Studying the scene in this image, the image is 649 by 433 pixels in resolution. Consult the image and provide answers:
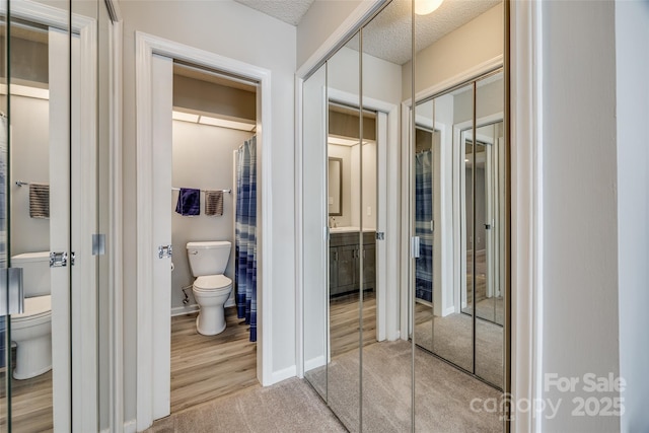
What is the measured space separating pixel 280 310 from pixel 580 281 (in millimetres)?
1746

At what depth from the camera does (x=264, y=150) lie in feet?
6.36

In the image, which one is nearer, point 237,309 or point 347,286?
point 347,286

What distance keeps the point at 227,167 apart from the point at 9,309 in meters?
3.00

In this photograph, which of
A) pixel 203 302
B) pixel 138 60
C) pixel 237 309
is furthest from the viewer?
pixel 237 309

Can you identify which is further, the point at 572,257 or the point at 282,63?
the point at 282,63

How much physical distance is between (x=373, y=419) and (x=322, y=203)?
1.31 m

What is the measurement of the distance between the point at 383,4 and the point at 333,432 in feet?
7.51

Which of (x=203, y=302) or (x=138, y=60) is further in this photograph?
(x=203, y=302)

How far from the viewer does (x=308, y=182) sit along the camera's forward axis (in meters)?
2.01

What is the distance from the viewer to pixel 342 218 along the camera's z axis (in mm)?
1787

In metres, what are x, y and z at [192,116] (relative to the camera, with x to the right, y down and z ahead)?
(-1.55, -1.18, 3.16)

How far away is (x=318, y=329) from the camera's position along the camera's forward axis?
1.97 m

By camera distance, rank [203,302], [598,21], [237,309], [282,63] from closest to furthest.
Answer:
[598,21]
[282,63]
[203,302]
[237,309]

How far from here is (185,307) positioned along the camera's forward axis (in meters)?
3.30

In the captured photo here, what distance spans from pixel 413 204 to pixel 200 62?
1624 millimetres

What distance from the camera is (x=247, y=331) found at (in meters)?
2.89

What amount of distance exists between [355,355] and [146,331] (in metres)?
1.26

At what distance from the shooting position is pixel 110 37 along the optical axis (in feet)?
4.70

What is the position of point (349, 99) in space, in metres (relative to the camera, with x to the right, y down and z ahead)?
(0.16, -0.74, 1.70)

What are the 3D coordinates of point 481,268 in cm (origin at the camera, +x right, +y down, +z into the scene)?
(60, 20, 103)

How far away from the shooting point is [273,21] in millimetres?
1995

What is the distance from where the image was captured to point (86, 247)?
1207mm
